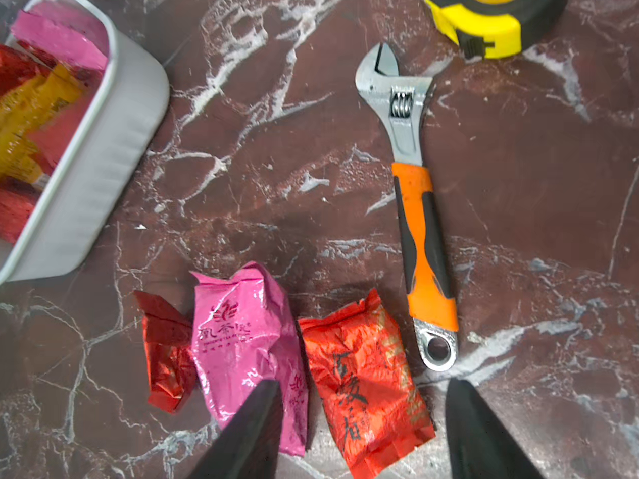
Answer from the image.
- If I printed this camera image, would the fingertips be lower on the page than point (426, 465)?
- no
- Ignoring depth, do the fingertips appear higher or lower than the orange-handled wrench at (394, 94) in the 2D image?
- lower
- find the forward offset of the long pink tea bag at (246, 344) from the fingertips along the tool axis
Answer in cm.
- 8.8cm
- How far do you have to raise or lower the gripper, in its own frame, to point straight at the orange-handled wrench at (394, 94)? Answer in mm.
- up by 45mm
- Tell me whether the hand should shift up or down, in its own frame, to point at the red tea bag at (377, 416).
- down
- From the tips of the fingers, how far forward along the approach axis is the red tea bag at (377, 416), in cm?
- 5.9cm
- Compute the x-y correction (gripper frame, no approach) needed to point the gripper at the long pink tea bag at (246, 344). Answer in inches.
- left by 2.8in, then down by 3.1in
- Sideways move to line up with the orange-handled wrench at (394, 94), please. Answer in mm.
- right by 21mm
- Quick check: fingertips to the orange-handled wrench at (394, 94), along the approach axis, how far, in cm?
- 17.8cm
